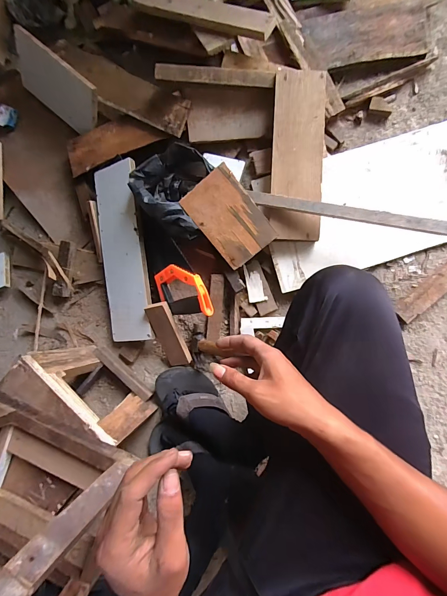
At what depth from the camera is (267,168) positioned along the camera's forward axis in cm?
66.7

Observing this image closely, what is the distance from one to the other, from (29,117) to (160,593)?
105.3cm

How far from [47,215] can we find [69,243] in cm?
13.1

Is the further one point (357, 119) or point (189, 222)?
point (357, 119)

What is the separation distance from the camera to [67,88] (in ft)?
2.308

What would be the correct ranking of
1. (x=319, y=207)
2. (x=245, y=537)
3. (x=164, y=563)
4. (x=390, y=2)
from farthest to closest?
1. (x=390, y=2)
2. (x=319, y=207)
3. (x=245, y=537)
4. (x=164, y=563)

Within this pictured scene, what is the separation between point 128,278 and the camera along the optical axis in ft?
2.209

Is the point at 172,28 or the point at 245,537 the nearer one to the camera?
the point at 245,537

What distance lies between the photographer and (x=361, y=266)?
25.30 inches

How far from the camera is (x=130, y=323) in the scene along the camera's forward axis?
26.93 inches

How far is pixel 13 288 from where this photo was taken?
780mm

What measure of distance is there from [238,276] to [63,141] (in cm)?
60.3

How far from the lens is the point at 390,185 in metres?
0.654

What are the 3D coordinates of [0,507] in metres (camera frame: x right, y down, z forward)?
(-0.370, 0.348, 0.484)

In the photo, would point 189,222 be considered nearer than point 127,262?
Yes

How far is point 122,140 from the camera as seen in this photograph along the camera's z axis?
706 mm

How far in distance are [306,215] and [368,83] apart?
36.1 cm

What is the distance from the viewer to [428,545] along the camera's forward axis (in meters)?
0.280

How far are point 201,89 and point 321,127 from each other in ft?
0.881

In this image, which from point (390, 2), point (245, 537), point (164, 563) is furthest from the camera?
point (390, 2)

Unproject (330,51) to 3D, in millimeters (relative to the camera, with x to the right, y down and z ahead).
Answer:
(245, -565, 671)

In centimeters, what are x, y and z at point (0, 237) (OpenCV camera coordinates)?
(-61.9, -16.7, 81.3)

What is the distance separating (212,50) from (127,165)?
309 mm
